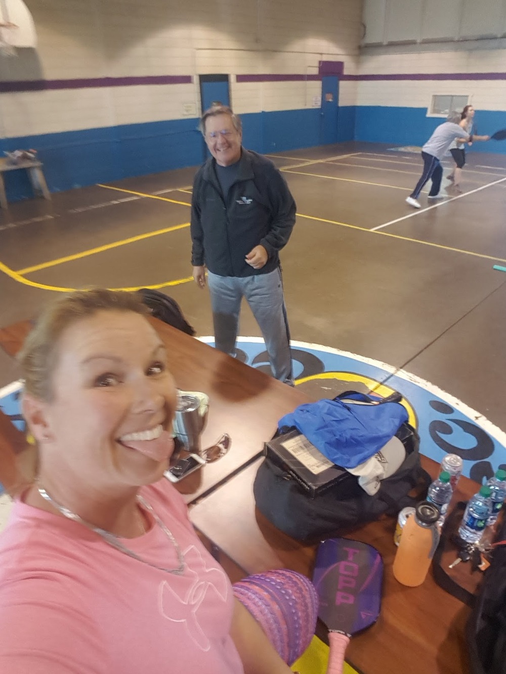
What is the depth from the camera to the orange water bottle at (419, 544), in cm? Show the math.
Opposite edges: (429, 502), (406, 586)
Physical size parallel to the image plane ≈ 24.2 cm
Apparent size = sqrt((429 - 406)^2 + (586 - 502)^2) = 87 px
Focal length ≈ 460 px
Depth = focal length * physical size / apparent size = 460 * 24.2 / 87 = 128.0 cm
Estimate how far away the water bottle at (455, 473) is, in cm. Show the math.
Opposite edges: (453, 454), (453, 491)
Physical size parallel to the image plane ≈ 12.2 cm
Apparent size = 491 - 454 = 37 px
Depth = focal length * physical size / apparent size = 460 * 12.2 / 37 = 151.7 cm
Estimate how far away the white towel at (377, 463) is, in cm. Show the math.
Opposite edges: (358, 483), (404, 446)
Physical size parallel to the image plane ≈ 19.0 cm
Apparent size = sqrt((404 - 358)^2 + (483 - 446)^2) = 59 px
Depth = focal length * physical size / apparent size = 460 * 19.0 / 59 = 148.1 cm
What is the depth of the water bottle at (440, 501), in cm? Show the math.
Opposite edges: (444, 471), (440, 527)
Physical size parallel to the image plane ≈ 17.8 cm
Apparent size = sqrt((444 - 440)^2 + (527 - 471)^2) = 56 px
Depth = focal length * physical size / apparent size = 460 * 17.8 / 56 = 146.2 cm
